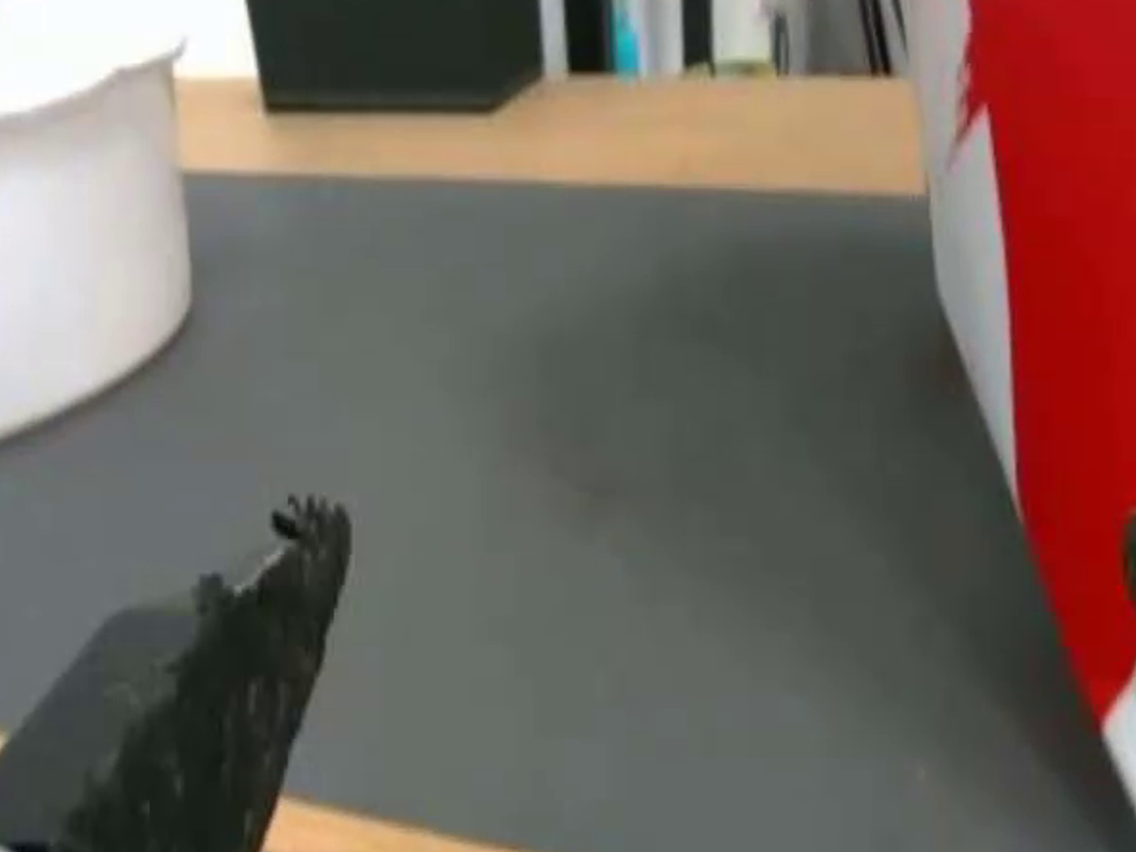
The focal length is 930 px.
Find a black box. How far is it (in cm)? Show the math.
Position in the image: (371, 14)
Opposite edges: (251, 26), (539, 12)
Apparent size = √((539 - 251)² + (26 - 12)²) = 288 px
Actual size ≈ 22.6 cm
Depth = focal length · actual size / apparent size = 930 · 22.6 / 288 = 73.0 cm
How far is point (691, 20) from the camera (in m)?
1.425
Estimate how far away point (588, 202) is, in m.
0.537
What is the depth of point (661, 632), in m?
0.265
